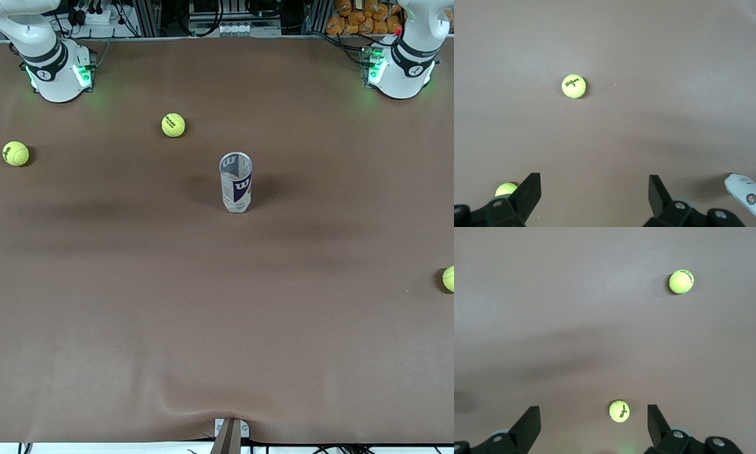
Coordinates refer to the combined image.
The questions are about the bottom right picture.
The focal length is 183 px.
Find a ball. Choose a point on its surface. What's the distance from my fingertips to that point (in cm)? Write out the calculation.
Where the fingertips would meet: at (593, 407), depth ≈ 16.4 cm
Ball: at (619, 411), depth ≈ 58.9 cm
Ahead = object depth - fingertip depth = 58.9 - 16.4 = 42.5 cm
Right of the fingertips ≈ 5.2 cm
Down from the fingertips ≈ 16.8 cm
Straight-line distance = √(ahead² + right² + down²) = √(42.5² + 5.2² + 16.8²) = 46.0 cm
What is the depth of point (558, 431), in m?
0.661
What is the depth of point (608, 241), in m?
0.531
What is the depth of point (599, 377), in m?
0.621
